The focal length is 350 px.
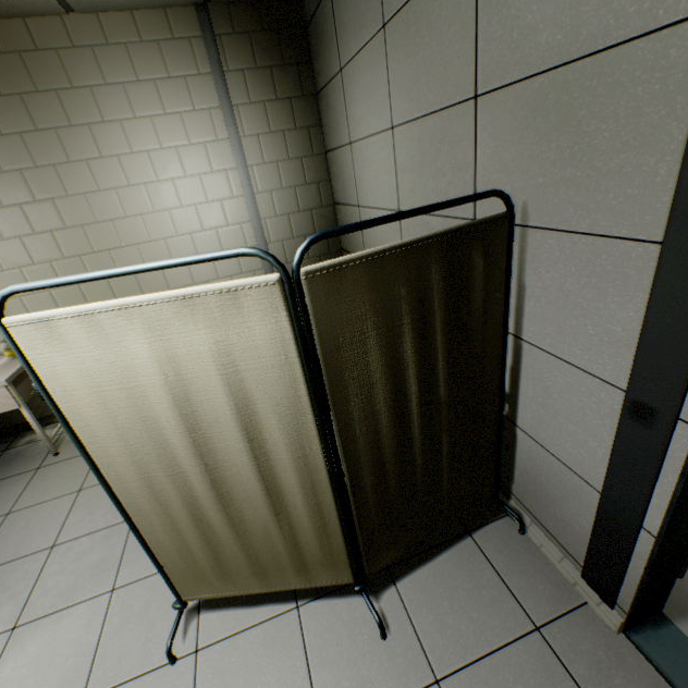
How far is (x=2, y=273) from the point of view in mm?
3139

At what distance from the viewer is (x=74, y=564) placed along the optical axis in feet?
7.19

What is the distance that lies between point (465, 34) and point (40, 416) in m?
4.81

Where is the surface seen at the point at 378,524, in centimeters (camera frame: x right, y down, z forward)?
(16, 83, 159)

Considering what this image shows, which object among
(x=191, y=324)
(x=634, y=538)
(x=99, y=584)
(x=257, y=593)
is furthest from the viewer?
(x=99, y=584)

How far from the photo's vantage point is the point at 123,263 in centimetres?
339

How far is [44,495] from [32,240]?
86.6 inches

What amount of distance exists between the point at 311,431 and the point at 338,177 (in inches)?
113

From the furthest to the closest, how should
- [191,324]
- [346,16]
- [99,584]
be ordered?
[346,16] → [99,584] → [191,324]

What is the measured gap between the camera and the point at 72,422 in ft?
4.06

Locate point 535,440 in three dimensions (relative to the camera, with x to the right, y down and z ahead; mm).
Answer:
(916, 463, 1670)

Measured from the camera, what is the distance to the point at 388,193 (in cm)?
245

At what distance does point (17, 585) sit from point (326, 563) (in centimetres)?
202

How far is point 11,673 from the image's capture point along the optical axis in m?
1.71

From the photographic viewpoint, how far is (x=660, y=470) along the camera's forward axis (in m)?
1.12

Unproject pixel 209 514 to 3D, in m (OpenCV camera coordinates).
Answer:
(-0.56, 0.71, 1.45)

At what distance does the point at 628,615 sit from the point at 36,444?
4666mm

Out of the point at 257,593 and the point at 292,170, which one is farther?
the point at 292,170

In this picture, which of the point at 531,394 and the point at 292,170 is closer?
the point at 531,394

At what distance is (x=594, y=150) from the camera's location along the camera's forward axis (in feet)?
3.43

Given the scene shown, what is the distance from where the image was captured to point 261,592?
5.61ft

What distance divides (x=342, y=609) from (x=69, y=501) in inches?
91.3

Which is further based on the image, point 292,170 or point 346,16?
point 292,170
